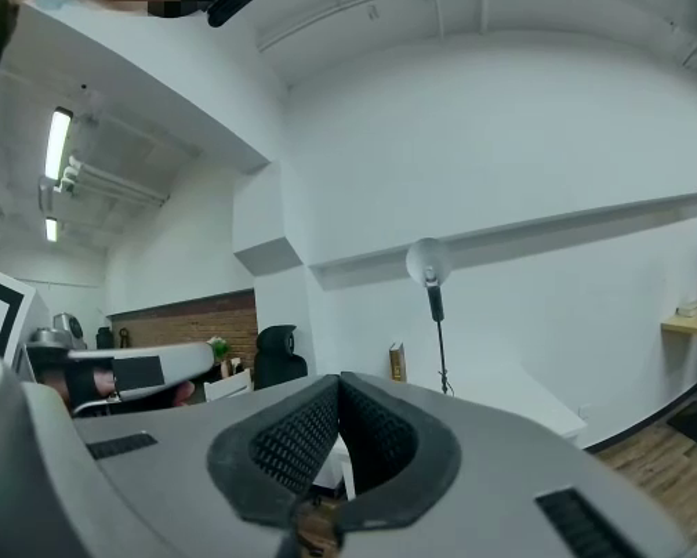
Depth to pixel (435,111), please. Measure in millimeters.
Pixel (435,111) sits about 972 mm away.
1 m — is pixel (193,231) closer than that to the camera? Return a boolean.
false
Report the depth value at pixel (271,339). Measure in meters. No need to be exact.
Estimated at 1.05 m.
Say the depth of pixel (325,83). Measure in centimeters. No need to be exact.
It's about 128 cm away.
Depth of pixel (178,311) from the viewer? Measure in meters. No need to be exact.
Pixel (178,311) sits about 1.96 m away.
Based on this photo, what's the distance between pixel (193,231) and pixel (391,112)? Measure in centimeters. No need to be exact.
200 cm or so.
